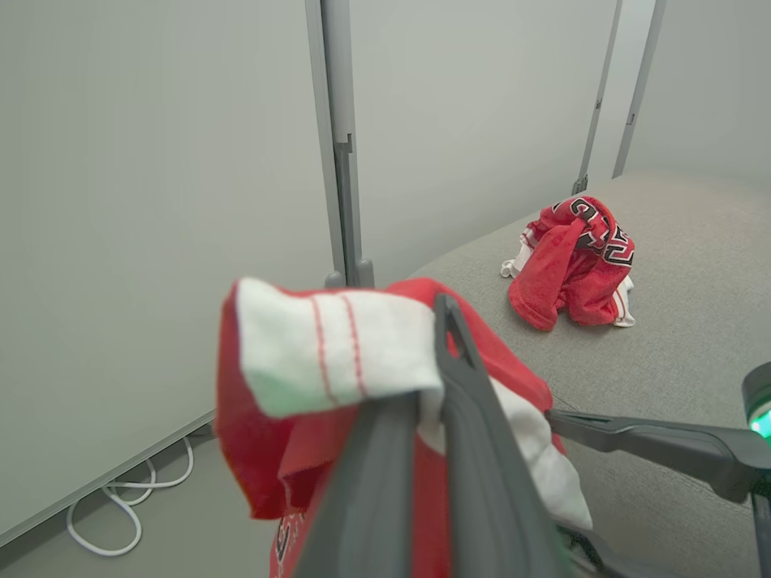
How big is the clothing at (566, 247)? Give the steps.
Physical span ≈ 14.1 cm
Edge pixels: (564, 201), (570, 317)
Apparent span = √((570 − 564)² + (317 − 201)²) = 116 px
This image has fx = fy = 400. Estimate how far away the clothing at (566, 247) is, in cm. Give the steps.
Depth = focal length × physical span ÷ apparent span = 400 × 14.1 ÷ 116 = 48.6 cm
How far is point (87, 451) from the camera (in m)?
0.552
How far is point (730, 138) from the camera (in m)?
1.178
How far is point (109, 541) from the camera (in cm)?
56.7
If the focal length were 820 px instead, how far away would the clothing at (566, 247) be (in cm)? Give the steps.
Depth = focal length × physical span ÷ apparent span = 820 × 14.1 ÷ 116 = 99.7 cm
